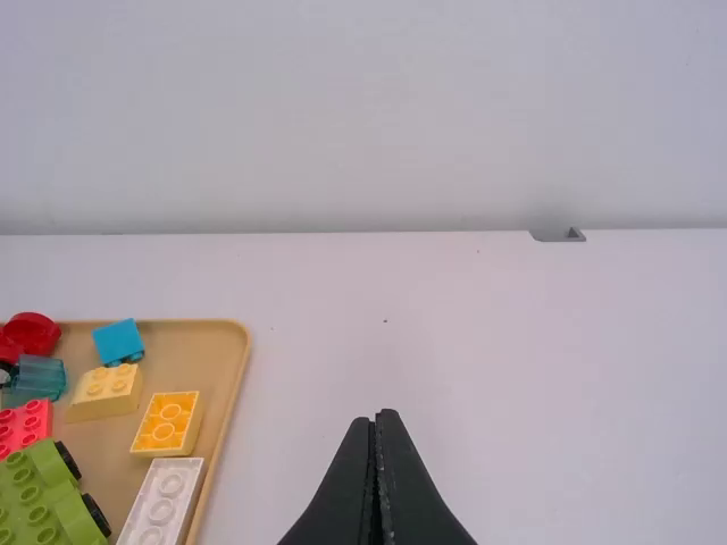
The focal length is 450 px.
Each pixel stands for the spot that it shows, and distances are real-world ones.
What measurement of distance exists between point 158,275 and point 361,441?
0.466 m

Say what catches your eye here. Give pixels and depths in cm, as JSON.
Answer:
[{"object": "white block", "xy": [163, 504], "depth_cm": 25.5}]

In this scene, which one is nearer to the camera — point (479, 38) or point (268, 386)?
point (268, 386)

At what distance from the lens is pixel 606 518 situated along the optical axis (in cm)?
26.3

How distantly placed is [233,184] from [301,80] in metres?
0.154

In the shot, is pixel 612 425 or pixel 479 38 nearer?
pixel 612 425

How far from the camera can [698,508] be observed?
269 millimetres

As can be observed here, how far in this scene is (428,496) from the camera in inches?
2.39

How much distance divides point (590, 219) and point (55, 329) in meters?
0.618

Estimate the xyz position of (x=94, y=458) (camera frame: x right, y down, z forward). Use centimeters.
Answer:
(-18.5, 12.0, 29.1)

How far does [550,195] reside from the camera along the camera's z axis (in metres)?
0.576

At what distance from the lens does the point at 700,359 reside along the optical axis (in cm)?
37.5

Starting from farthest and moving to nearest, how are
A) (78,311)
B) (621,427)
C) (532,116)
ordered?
(532,116), (78,311), (621,427)

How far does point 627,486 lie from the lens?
0.918 ft

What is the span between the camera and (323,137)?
52.6cm

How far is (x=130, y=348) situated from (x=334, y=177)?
12.03 inches

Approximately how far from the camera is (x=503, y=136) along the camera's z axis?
0.532 m

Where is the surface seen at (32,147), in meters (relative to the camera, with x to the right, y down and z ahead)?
(-0.404, -0.154, 0.520)
